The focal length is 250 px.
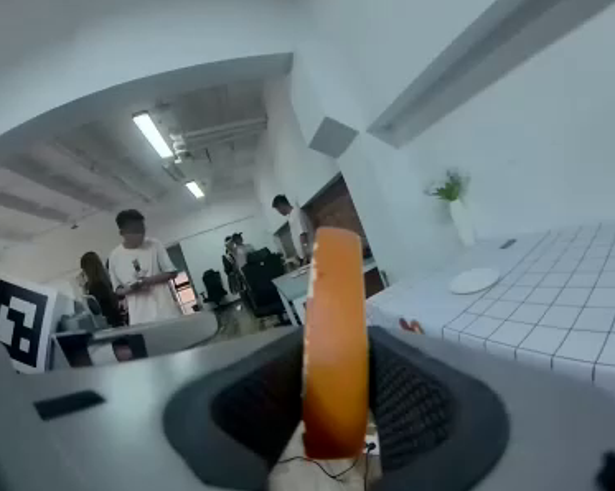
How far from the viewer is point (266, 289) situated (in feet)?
10.263

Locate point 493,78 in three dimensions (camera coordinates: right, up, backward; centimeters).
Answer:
(63.2, 55.6, -58.3)

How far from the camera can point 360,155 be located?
4.181 feet

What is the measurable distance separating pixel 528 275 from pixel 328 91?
1223 mm

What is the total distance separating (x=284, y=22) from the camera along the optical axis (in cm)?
123.9

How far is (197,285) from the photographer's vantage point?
5.602 m

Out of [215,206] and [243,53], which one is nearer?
[243,53]

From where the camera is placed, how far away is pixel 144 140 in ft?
10.410

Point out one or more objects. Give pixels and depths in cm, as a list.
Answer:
- bread [337,343]: 9.0 cm
- small white plate [475,280]: 62.0 cm

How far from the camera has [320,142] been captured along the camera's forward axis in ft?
4.663

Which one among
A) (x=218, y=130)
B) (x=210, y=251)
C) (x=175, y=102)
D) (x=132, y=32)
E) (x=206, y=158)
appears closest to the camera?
(x=132, y=32)

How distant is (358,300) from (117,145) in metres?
4.286

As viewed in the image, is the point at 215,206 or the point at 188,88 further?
the point at 215,206

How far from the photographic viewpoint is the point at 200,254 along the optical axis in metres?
5.604

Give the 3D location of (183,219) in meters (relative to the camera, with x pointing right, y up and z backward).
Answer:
(-2.881, 0.524, -5.574)

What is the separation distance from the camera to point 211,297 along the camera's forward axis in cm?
578.3

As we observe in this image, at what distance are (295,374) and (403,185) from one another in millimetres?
1298

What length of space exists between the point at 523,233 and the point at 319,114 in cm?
112.6
